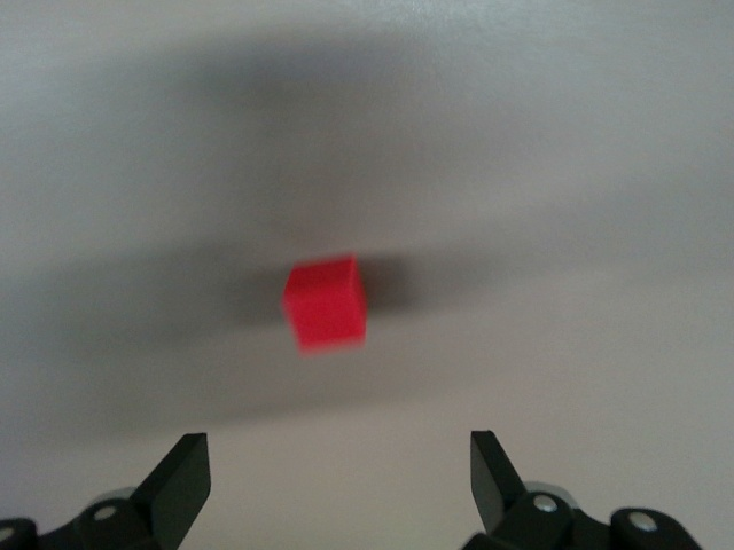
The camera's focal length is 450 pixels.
Operator: In the eye-in-hand camera, how far vertically is the red cube near x=325, y=303 from the gripper's approach line?
Robot: 1.6 inches up
Operator: What distance along the pointing axis separates the jaws from the red cube near x=325, y=303?
Robot: ~2.3 inches
Operator: How far do I shift left or right to line up with the red cube near x=325, y=303?
Robot: 0.4 inches left
